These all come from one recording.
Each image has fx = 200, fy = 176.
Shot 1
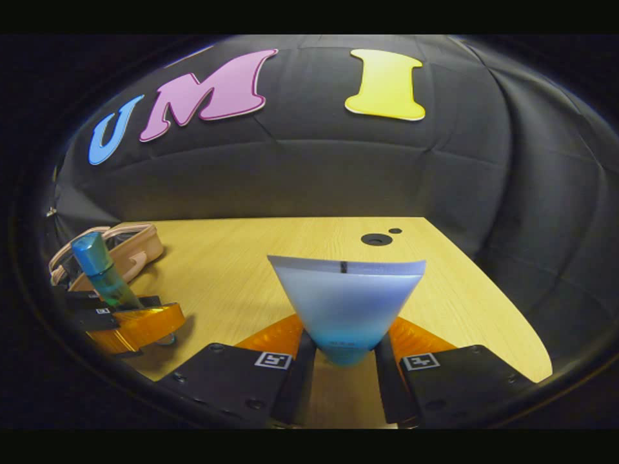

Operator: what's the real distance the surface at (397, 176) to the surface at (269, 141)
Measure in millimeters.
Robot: Roughly 294 millimeters.
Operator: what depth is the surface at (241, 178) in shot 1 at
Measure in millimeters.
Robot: Roughly 431 millimeters.
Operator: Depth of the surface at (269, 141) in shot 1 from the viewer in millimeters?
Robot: Roughly 364 millimeters.
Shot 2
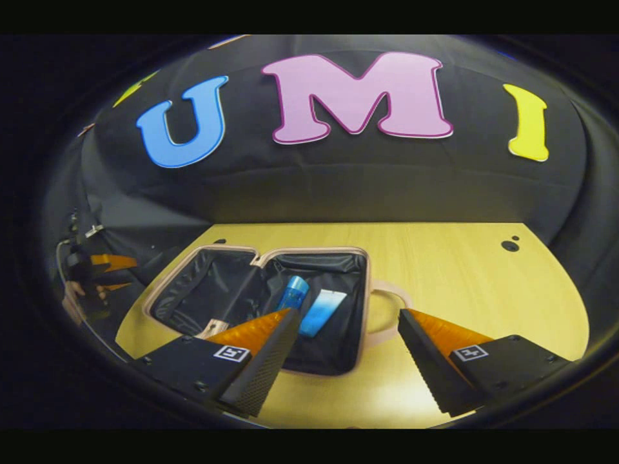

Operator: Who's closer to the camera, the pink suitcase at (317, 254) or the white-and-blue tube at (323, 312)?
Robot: The white-and-blue tube.
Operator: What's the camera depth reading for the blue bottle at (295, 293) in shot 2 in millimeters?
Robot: Roughly 342 millimeters.
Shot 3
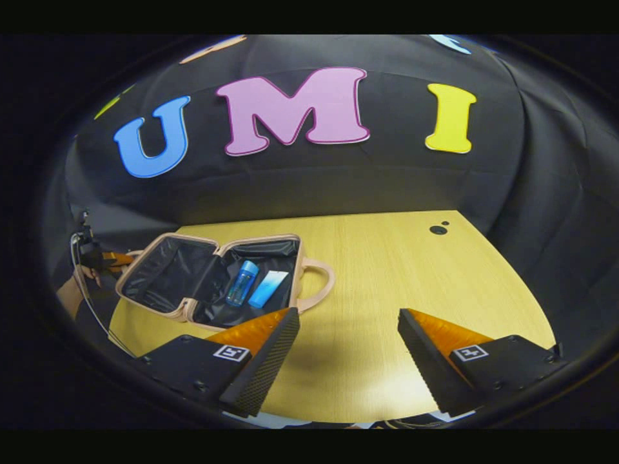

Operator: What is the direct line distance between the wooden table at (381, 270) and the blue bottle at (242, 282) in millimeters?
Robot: Roughly 322 millimeters.
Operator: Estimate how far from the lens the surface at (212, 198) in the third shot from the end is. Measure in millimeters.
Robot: Roughly 480 millimeters.
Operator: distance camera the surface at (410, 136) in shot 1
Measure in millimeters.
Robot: Roughly 317 millimeters.
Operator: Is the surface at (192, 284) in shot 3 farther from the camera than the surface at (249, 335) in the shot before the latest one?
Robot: Yep.
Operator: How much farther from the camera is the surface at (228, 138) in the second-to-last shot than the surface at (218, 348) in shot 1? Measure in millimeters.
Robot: 318 millimeters.
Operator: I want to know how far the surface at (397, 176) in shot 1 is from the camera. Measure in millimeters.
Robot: Roughly 390 millimeters.
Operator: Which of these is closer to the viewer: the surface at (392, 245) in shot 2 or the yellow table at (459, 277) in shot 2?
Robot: The yellow table at (459, 277) in shot 2.
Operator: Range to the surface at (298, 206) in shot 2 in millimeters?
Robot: Roughly 529 millimeters.
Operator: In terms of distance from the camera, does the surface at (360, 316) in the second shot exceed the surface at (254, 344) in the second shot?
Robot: Yep.
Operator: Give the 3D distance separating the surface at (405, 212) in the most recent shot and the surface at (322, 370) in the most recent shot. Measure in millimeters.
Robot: Roughly 572 millimeters.
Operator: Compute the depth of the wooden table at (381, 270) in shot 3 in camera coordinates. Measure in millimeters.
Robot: Roughly 407 millimeters.
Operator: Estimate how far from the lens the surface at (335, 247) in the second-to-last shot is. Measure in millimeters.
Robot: Roughly 379 millimeters.
